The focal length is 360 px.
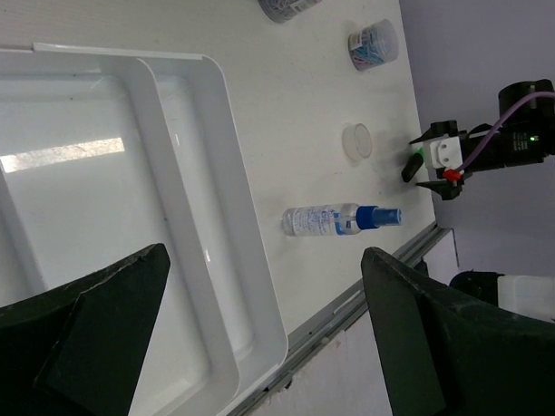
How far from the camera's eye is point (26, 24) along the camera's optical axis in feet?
0.745

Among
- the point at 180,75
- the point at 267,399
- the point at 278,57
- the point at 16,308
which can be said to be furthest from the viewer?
the point at 278,57

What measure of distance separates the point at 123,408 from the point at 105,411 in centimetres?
1.2

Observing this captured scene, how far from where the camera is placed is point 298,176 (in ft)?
1.390

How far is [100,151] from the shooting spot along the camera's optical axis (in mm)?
251

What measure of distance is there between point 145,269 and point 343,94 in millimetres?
452

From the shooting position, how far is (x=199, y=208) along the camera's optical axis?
12.26 inches

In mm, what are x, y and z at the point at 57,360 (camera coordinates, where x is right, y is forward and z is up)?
(-48, 76, -33)

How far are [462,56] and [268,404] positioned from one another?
724 millimetres

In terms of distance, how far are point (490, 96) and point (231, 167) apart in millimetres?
633

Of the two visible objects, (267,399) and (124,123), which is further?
(267,399)

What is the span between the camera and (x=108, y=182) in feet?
0.833

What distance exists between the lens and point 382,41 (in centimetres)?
50.9

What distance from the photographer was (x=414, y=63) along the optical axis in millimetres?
767

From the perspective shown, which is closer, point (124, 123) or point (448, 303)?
point (448, 303)

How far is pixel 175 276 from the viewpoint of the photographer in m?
0.286

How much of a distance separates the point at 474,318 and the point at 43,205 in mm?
242

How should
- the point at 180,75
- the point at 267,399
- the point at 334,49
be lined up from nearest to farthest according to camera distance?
the point at 180,75, the point at 267,399, the point at 334,49

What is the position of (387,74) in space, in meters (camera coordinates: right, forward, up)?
(0.195, 0.632, 0.236)

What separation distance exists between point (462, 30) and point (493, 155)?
0.318 m

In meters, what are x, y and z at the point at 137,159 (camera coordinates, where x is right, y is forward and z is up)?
(-0.107, 0.272, 0.037)

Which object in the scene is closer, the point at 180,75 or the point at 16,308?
the point at 16,308

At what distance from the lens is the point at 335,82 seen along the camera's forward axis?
500mm
